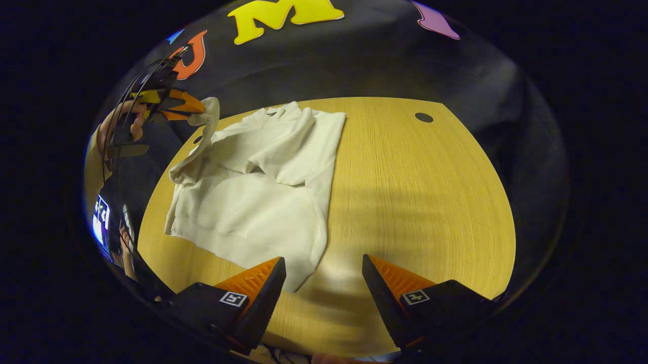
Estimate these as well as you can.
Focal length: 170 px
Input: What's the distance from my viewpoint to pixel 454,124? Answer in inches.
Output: 13.1 in
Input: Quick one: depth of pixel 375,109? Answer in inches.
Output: 16.1 in
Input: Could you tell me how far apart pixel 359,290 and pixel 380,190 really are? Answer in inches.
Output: 7.2 in
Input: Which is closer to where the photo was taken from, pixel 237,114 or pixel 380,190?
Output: pixel 380,190
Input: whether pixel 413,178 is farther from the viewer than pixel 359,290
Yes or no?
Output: yes
